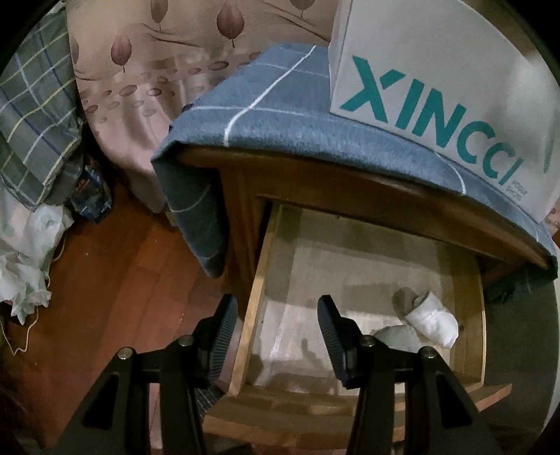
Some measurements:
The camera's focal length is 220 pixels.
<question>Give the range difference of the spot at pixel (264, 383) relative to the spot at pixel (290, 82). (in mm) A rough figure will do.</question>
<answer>79 mm</answer>
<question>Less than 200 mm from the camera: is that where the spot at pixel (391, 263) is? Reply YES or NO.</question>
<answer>NO</answer>
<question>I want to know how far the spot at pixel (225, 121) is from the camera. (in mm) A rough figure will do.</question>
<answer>95 mm</answer>
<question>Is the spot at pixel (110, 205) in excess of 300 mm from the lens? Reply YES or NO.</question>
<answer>YES</answer>
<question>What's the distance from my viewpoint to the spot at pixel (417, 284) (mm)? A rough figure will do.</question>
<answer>301 mm</answer>
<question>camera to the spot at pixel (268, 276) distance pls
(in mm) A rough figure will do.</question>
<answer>293 mm</answer>
